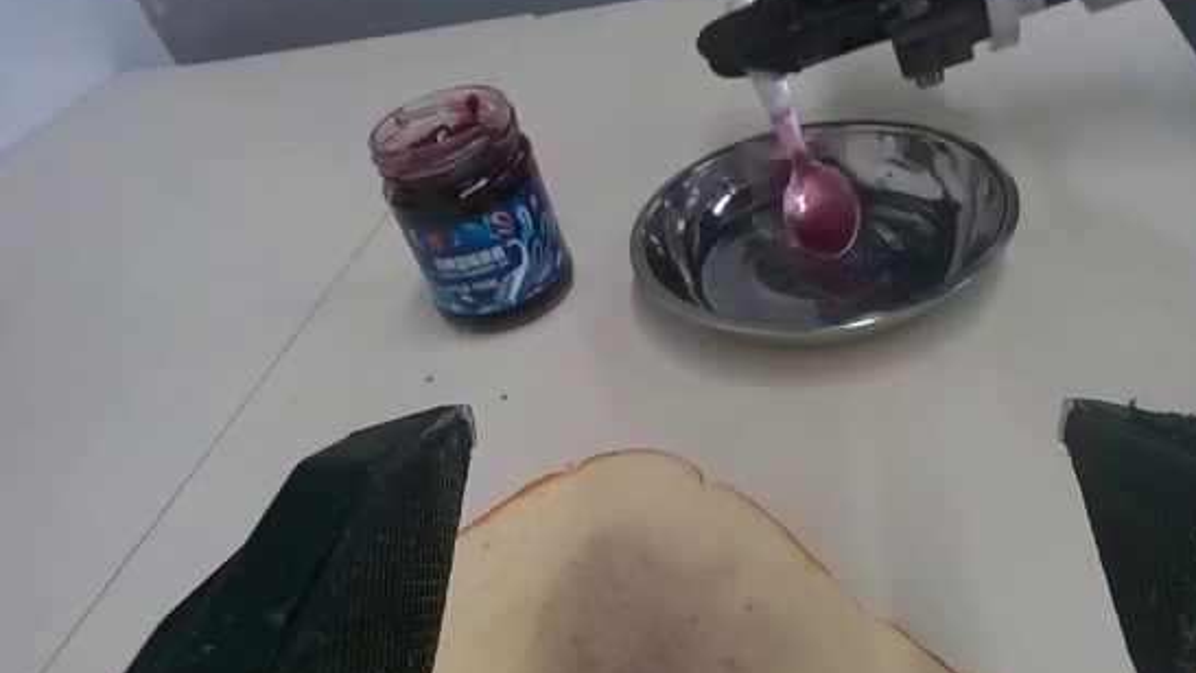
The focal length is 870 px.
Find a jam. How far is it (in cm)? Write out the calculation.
Location: (453, 156)
Edges: (430, 94), (512, 325)
Size in the image = √((512 - 430)² + (325 - 94)²) = 245 px
Physical size ≈ 9.1 cm
Depth = focal length × physical size / size in the image = 870 × 9.1 / 245 = 32.3 cm
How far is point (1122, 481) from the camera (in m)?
0.089
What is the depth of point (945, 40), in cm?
31.4
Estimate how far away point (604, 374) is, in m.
0.308
